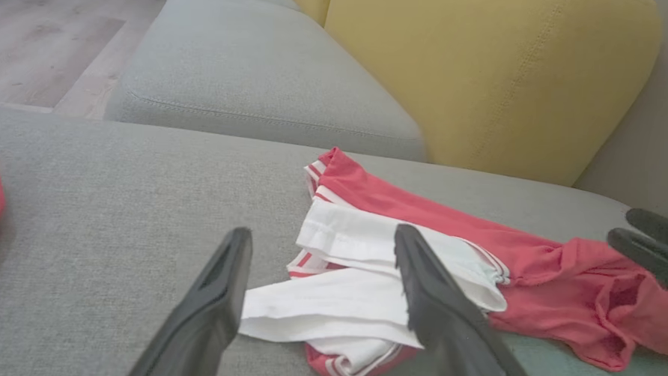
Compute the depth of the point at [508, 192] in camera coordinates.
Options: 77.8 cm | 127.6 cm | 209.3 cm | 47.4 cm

47.4 cm

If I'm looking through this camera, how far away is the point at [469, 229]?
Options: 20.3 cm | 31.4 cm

31.4 cm

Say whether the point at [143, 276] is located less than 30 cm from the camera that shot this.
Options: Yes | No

Yes

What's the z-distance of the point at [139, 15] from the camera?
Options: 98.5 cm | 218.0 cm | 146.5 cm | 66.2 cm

218.0 cm

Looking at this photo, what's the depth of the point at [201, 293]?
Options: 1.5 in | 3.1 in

3.1 in

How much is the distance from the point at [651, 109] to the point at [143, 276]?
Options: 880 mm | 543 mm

880 mm

